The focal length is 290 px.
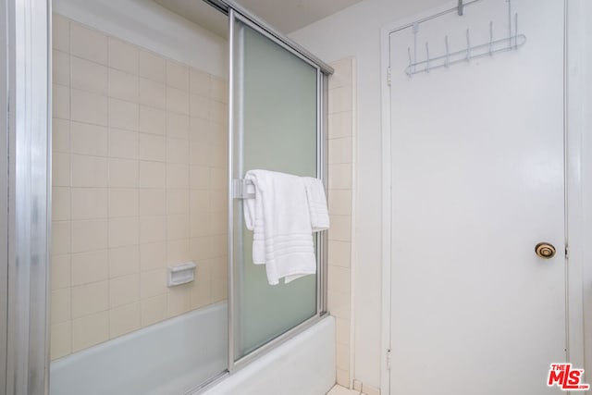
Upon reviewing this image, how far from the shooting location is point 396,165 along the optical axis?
1572mm

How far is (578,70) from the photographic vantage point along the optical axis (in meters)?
1.15

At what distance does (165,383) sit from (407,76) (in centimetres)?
217

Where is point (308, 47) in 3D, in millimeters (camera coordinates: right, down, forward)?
(84, -1012, 1925)

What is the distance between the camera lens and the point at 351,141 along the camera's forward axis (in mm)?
1723

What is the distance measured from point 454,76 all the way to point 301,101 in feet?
2.58

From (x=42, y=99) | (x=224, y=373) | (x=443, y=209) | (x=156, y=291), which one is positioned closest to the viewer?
(x=42, y=99)

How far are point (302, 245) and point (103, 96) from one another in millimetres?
1262

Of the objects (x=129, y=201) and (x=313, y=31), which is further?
(x=313, y=31)

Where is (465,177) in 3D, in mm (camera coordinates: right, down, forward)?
(823, -99, 1382)

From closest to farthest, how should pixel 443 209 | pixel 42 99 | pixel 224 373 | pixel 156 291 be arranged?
pixel 42 99
pixel 224 373
pixel 443 209
pixel 156 291

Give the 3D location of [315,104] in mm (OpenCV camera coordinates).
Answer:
(121, -564, 1738)

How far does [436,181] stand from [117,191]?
1.67 meters

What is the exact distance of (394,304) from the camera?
158 cm

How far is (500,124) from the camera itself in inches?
51.1

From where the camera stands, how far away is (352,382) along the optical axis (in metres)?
1.72

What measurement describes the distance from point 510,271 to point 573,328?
292 millimetres

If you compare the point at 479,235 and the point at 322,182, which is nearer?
the point at 479,235

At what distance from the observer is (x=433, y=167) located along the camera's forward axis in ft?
4.81

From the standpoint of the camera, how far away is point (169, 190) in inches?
70.1

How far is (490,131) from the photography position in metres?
1.32

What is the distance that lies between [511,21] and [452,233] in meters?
0.99
